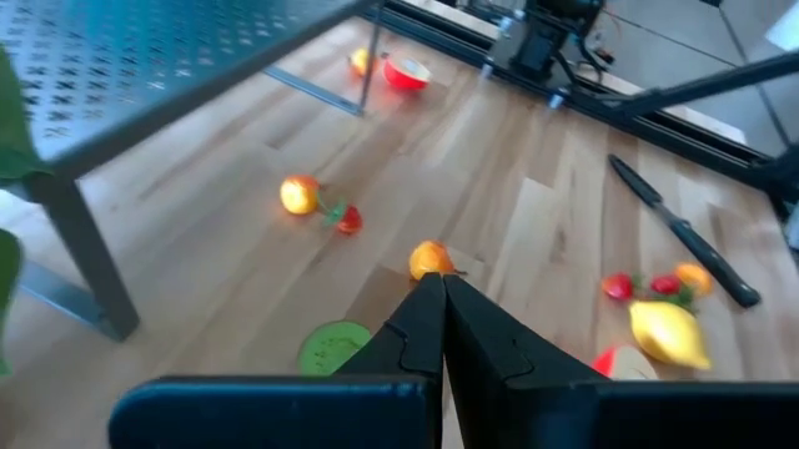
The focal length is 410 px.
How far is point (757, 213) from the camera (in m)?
0.50
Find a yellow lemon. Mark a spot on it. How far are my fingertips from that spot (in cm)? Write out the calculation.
Where the fingertips would meet: at (439, 298), depth ≈ 11.0 cm
Yellow lemon: at (667, 332), depth ≈ 29.9 cm
Ahead = object depth − fingertip depth = 29.9 − 11.0 = 18.9 cm
Right of the fingertips ≈ 18.8 cm
Down from the fingertips ≈ 5.9 cm
Distance = √(ahead² + right² + down²) = √(18.9² + 18.8² + 5.9²) = 27.3 cm
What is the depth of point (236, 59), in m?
0.22
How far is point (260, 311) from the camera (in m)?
0.27
